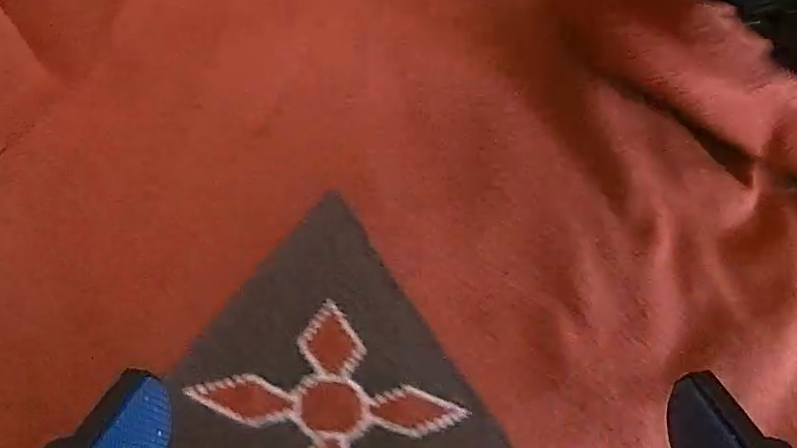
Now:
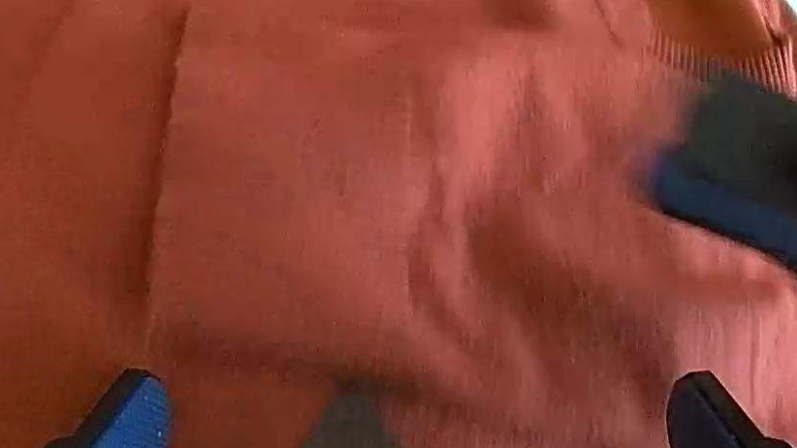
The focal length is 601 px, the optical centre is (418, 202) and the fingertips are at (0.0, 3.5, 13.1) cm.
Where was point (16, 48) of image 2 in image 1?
[90, 20]
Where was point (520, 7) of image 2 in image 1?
out of view
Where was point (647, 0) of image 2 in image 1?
out of view
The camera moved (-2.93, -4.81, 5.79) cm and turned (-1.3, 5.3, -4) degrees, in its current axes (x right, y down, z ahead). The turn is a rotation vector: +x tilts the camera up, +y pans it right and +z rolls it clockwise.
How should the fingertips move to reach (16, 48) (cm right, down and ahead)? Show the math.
Match in image 1: (90, 20)
Lens distortion: too large to triangulate
Estimated depth ~ 11.8 cm
Right of the camera ~ -9.7 cm
Down from the camera ~ -3.7 cm
From the fingertips = (right, down, depth) - fingertips = (-9.7, -3.7, 11.8) - (0.0, 3.5, 13.1) = (-9.7, -7.2, -1.3) cm
If I closed now, would that point be between the fingertips? no
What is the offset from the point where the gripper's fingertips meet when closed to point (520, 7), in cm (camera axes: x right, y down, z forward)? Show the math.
Match in image 1: out of view, so can't triangulate
Estimated depth ~ 19.4 cm
Right of the camera ~ 3.4 cm
Down from the camera ~ -6.6 cm
From the fingertips = (right, down, depth) - fingertips = (3.4, -6.6, 19.4) - (0.0, 3.5, 13.1) = (3.4, -10.1, 6.3) cm
If I closed now, would that point be between the fingertips? no
